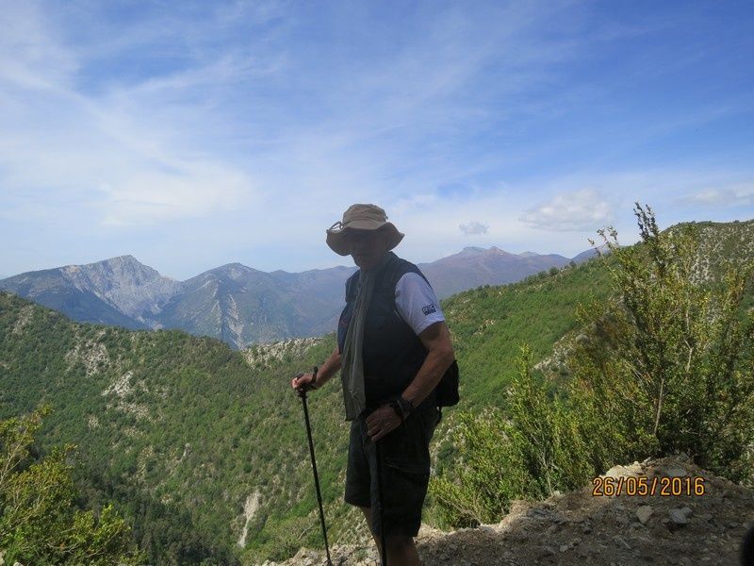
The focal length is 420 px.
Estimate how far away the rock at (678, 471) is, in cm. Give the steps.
Edge pixels: (665, 472), (687, 471)
Real size ≈ 30.2 cm
Apparent size = √((687 − 665)² + (472 − 471)²) = 22 px
Depth = focal length × real size ÷ apparent size = 420 × 30.2 ÷ 22 = 576.5 cm
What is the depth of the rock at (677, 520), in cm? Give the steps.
Edge pixels: (677, 508), (677, 529)
Real size ≈ 24.6 cm
Apparent size = 529 − 508 = 21 px
Depth = focal length × real size ÷ apparent size = 420 × 24.6 ÷ 21 = 492.0 cm
